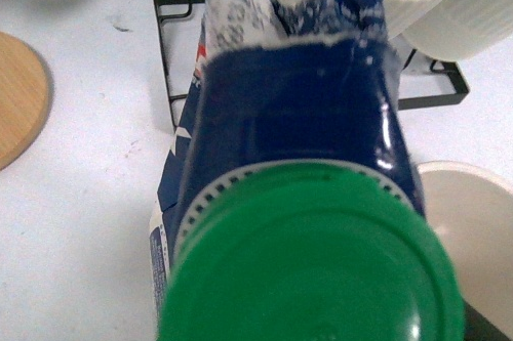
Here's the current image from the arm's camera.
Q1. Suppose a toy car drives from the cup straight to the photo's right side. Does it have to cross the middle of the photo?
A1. no

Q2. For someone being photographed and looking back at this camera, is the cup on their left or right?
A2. left

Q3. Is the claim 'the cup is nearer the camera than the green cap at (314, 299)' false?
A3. yes

